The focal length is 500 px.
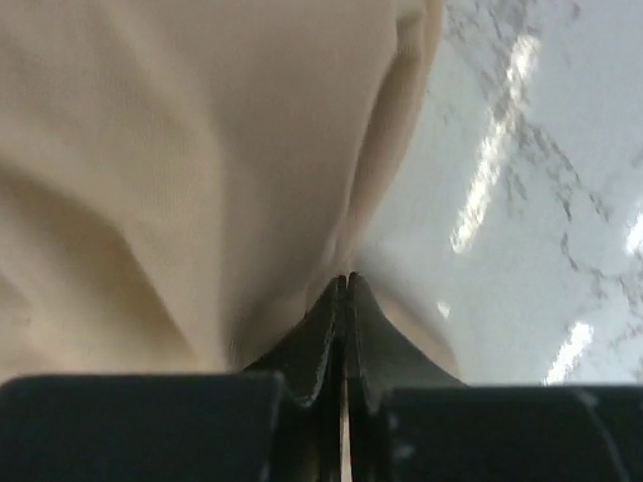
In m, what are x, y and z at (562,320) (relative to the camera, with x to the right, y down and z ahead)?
(0.089, 0.029, 0.178)

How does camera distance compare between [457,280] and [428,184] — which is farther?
[457,280]

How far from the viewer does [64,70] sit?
0.121 metres

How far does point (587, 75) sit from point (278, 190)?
0.289ft

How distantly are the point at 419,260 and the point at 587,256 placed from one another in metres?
0.056

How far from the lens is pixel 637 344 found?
0.182 meters

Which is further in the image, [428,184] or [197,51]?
[428,184]

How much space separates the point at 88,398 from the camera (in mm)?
35

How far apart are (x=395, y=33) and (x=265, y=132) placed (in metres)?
0.041

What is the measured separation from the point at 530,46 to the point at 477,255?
0.226ft

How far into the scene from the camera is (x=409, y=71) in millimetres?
124

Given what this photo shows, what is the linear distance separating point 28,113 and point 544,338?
181 millimetres

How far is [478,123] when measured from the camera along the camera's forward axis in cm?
13.6

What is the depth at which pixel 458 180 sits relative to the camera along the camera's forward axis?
0.148 meters

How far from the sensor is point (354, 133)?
0.127 metres

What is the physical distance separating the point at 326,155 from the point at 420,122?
0.096 ft

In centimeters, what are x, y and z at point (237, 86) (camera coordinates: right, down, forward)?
(-2.1, -3.9, 12.4)

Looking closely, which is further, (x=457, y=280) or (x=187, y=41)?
(x=457, y=280)

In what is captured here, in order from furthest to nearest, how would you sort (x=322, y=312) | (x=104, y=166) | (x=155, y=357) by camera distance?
(x=155, y=357)
(x=104, y=166)
(x=322, y=312)

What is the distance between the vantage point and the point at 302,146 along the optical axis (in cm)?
13.1

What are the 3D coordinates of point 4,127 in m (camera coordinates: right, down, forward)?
(-0.078, -0.028, 0.126)

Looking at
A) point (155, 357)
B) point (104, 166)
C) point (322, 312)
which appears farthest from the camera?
point (155, 357)

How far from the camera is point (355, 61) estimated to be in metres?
0.116
